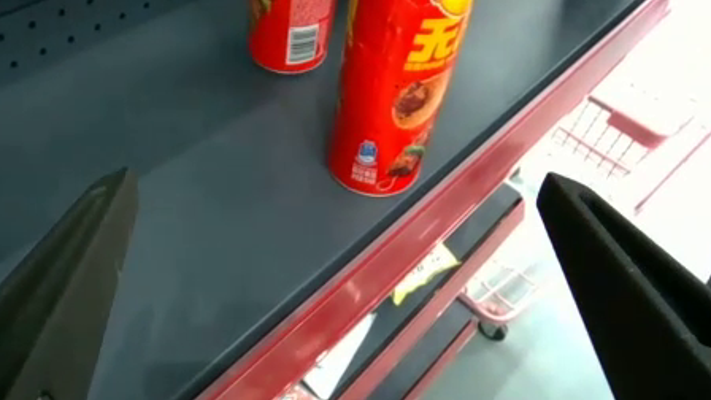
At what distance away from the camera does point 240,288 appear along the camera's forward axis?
0.997 feet

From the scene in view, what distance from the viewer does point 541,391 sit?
1.333m

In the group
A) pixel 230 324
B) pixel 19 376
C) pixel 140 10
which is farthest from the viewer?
pixel 140 10

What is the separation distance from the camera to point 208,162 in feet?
1.190

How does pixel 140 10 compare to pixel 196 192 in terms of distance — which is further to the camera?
pixel 140 10

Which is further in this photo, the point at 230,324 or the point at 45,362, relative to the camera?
the point at 230,324

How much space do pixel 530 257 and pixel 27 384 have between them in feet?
4.612

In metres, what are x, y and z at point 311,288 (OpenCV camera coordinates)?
(-0.027, 0.053, 0.311)

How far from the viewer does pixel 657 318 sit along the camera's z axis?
0.092m

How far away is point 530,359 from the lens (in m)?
1.378

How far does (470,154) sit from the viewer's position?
0.400 m

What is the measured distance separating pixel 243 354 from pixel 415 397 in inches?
37.07

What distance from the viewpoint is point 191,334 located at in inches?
11.09

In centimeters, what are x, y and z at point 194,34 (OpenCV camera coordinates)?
(-14.4, -14.8, 45.4)

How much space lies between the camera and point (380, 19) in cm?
27.2

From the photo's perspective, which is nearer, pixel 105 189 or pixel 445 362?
pixel 105 189

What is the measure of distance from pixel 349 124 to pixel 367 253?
0.082m

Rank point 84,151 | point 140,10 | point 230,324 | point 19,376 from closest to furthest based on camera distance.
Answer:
point 19,376 → point 230,324 → point 84,151 → point 140,10

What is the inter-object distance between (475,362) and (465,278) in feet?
1.808

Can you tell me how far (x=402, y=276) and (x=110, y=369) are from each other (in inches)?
7.74

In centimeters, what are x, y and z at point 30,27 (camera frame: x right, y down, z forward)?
(-25.2, -13.4, 38.0)

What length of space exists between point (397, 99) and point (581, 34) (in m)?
0.301

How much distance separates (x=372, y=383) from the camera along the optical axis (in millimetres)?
735
